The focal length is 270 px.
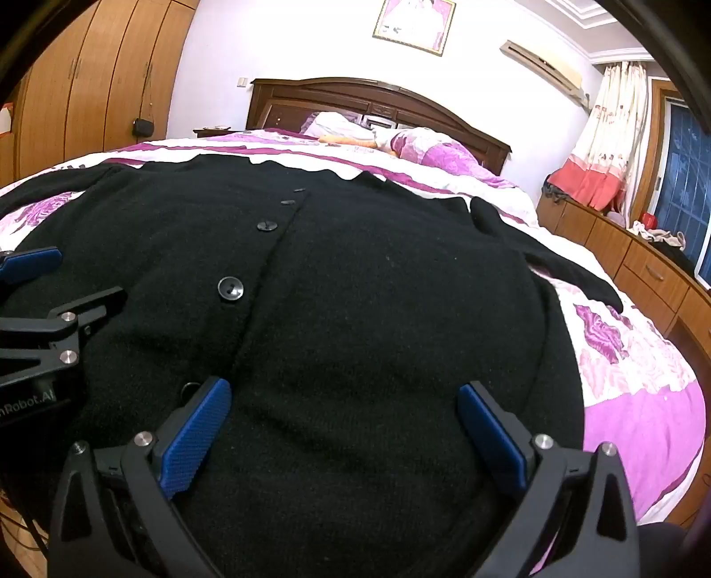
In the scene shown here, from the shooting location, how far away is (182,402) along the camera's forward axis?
0.083m

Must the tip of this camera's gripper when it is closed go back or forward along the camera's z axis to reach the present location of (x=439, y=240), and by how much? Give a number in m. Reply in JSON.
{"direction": "forward", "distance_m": 0.040}

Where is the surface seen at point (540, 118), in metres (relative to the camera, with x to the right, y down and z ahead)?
(1.652, -1.555, 1.413)

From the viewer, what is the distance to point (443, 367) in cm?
10.5

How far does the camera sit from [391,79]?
1.485 metres

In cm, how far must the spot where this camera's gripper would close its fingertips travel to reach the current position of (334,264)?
5.6

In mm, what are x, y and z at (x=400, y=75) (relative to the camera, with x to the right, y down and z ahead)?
(424, -1694, 1457)

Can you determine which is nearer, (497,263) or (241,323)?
(241,323)

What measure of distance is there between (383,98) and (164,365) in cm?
211.5

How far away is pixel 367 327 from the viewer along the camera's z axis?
0.361 ft

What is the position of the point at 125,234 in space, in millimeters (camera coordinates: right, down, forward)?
(-137, -43, 126)

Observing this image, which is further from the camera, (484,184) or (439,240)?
(484,184)

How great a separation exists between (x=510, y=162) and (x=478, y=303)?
2.337 m

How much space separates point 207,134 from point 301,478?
203.8cm

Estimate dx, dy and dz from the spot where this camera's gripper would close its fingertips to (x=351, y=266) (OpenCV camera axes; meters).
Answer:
(0.003, -0.055, 0.005)

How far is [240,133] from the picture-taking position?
1.202m

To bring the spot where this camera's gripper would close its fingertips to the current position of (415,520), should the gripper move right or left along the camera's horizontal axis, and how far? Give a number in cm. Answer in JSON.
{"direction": "right", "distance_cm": 2.1}

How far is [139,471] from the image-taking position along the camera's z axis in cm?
4.3

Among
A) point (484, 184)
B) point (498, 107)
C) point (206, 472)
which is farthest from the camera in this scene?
point (498, 107)

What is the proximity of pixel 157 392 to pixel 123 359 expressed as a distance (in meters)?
0.021

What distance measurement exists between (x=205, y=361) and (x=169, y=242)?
0.078 meters

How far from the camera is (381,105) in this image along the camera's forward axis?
156.3 cm

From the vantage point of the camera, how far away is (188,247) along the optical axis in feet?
0.412

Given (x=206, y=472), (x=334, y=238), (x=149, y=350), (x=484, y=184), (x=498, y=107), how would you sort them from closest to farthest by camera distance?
(x=206, y=472), (x=149, y=350), (x=334, y=238), (x=484, y=184), (x=498, y=107)

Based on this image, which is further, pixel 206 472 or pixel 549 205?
pixel 549 205

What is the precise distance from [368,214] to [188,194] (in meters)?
0.142

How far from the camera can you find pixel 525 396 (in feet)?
0.316
